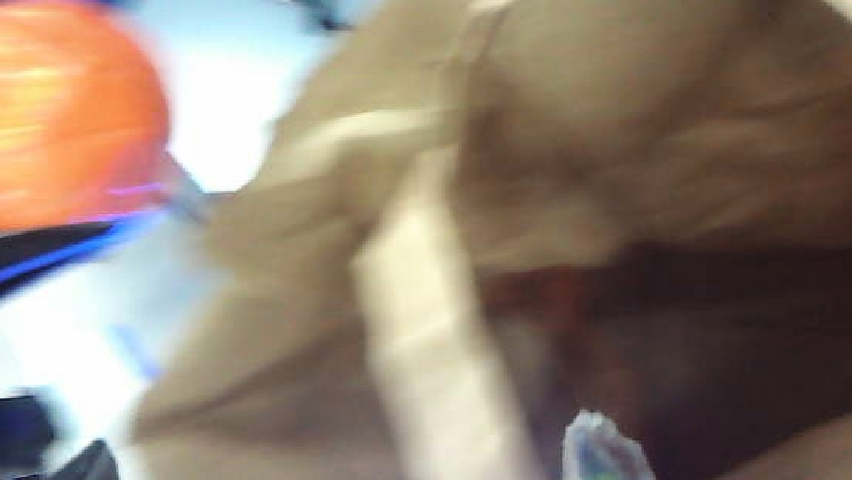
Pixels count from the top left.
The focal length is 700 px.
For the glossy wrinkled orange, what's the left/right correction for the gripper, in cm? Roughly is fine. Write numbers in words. Nine centimetres left.
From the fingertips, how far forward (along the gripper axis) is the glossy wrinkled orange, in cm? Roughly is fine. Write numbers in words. Ten centimetres.
